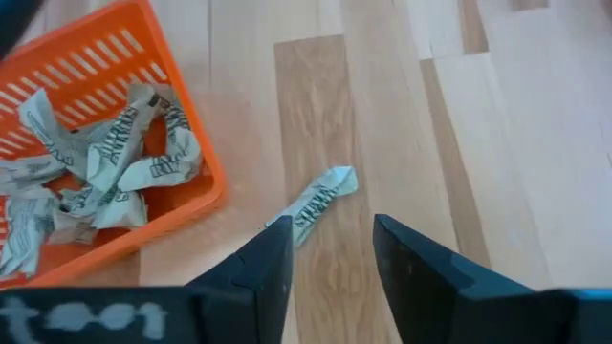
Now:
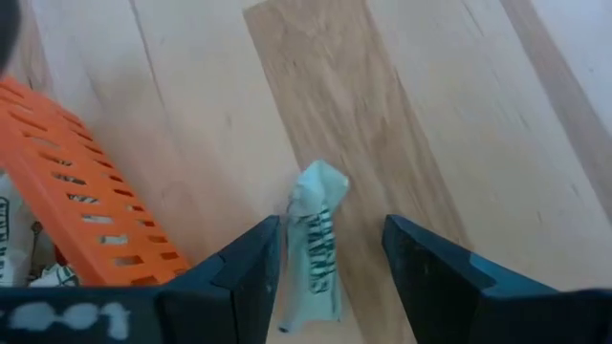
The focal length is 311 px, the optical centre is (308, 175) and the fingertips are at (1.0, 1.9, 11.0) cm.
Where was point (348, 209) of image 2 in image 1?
[302, 169]
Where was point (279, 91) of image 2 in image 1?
[282, 95]
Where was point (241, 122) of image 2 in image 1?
[255, 106]
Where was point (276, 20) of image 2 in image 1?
[292, 54]
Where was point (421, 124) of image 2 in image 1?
[357, 133]
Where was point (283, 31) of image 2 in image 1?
[294, 61]
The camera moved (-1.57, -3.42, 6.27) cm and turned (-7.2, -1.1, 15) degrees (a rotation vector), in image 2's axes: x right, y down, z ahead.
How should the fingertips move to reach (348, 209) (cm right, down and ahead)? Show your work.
In image 1: (302, 169)
Lens distortion: small
With the camera's turn undone = (302, 169) rotated by (7.2, 1.1, -15) degrees = (301, 131)
Shift in y = 131 − 209 = -78 px
Pixels from centre = 131 − 175 = -44 px
Depth = (focal length × move down − pixels from centre × move ahead) ÷ shift = (311 × (-3.42) − (-44) × 6.27) ÷ (-78) = (-1063.62 − (-275.88)) ÷ (-78) = -787.74 ÷ (-78) = 10.1 cm
Right of the camera = (x − centre x) × depth ÷ focal length = (348 − 308) × 10.1 ÷ 311 = 1.3 cm
Down from the camera = (y − centre y) × depth ÷ focal length = (209 − 175) × 10.1 ÷ 311 = 1.1 cm
From the fingertips = (right, down, depth) − fingertips = (1.3, 1.1, 10.1) − (1.0, 1.9, 11.0) = (0.3, -0.8, -0.9) cm
Between the fingers? maybe
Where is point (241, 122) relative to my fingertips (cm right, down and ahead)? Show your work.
In image 1: (255, 106)
Lens distortion: small
With the camera's turn undone = (255, 106) rotated by (7.2, 1.1, -15) degrees = (238, 80)
Shift in y = 80 − 122 = -42 px
Pixels from centre = 80 − 175 = -95 px
Depth = (focal length × move down − pixels from centre × move ahead) ÷ shift = (311 × (-3.42) − (-95) × 6.27) ÷ (-42) = (-1063.62 − (-595.65)) ÷ (-42) = -467.97 ÷ (-42) = 11.1 cm
Right of the camera = (x − centre x) × depth ÷ focal length = (241 − 308) × 11.1 ÷ 311 = -2.4 cm
Down from the camera = (y − centre y) × depth ÷ focal length = (122 − 175) × 11.1 ÷ 311 = -1.9 cm
From the fingertips = (right, down, depth) − fingertips = (-2.4, -1.9, 11.1) − (1.0, 1.9, 11.0) = (-3.4, -3.8, 0.1) cm
Between the fingers? no
